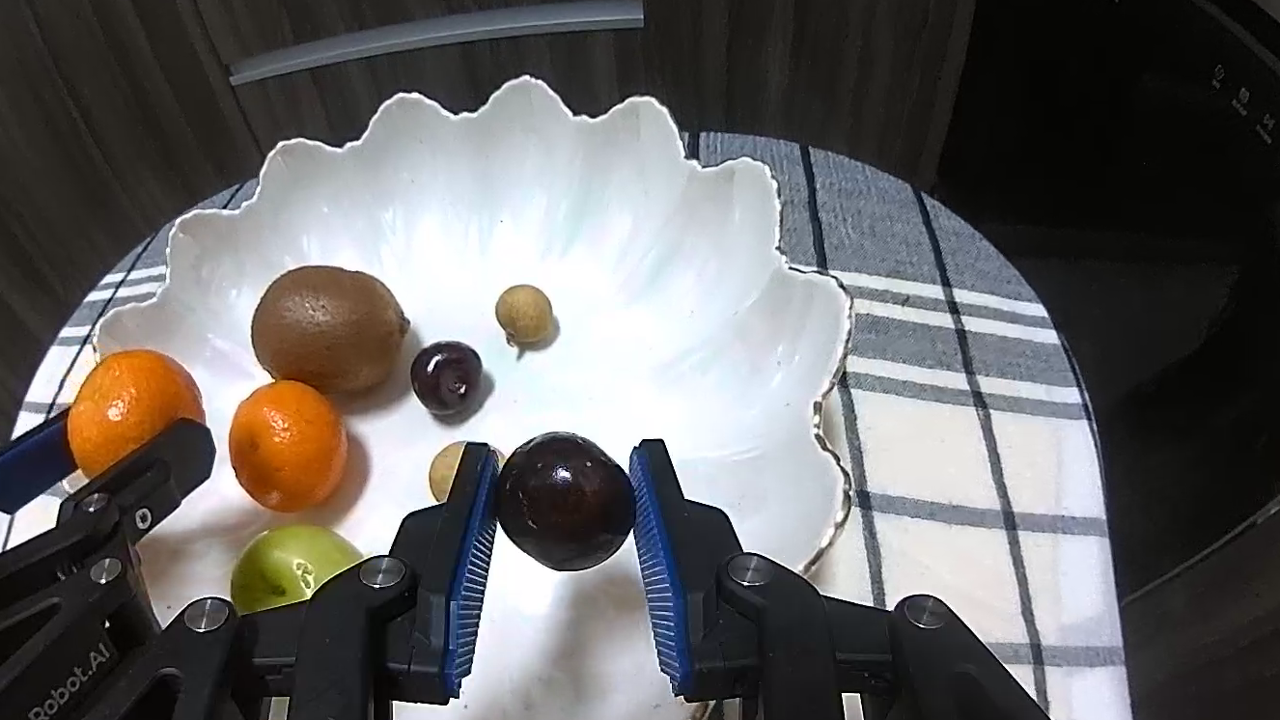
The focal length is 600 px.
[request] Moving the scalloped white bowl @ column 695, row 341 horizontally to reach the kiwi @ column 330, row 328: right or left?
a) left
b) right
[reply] a
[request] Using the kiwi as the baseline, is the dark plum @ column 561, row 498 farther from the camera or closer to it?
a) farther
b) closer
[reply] b
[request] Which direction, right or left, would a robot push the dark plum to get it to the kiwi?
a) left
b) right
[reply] a
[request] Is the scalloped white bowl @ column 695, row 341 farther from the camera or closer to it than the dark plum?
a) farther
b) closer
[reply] a
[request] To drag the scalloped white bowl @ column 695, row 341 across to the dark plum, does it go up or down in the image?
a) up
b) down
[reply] b
